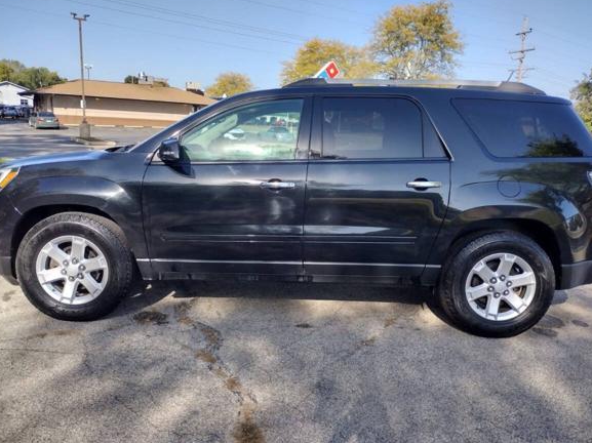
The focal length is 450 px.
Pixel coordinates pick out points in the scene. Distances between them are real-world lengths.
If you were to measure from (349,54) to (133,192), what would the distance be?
55.9m

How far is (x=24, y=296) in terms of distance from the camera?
157 inches

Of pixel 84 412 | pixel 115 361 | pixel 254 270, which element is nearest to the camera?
pixel 84 412

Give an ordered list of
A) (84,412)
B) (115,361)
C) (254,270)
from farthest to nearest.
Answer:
(254,270) > (115,361) > (84,412)

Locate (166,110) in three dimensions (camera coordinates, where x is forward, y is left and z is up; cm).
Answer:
(5608, 1595, 1372)

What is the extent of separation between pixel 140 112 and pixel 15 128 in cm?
1797

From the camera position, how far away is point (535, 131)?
11.4 feet

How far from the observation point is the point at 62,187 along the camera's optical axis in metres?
3.40

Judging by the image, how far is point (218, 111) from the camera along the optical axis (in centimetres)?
349

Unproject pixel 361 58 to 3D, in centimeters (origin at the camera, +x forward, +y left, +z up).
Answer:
(5294, -767, 1895)

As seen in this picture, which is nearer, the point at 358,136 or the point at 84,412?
the point at 84,412

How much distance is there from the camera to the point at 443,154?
11.1ft

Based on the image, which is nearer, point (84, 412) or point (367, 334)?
point (84, 412)

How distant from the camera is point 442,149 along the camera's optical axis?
3396 millimetres

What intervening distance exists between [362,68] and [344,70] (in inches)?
158

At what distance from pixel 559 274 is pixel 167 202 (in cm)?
306

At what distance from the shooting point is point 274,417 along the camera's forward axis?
2.43 meters

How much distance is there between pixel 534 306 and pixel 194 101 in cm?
5849

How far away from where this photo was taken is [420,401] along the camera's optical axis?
2.62 metres

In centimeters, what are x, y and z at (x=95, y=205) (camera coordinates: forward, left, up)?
(341, 151, 12)

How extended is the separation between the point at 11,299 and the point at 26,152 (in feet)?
58.8

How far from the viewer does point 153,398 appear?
8.43 ft
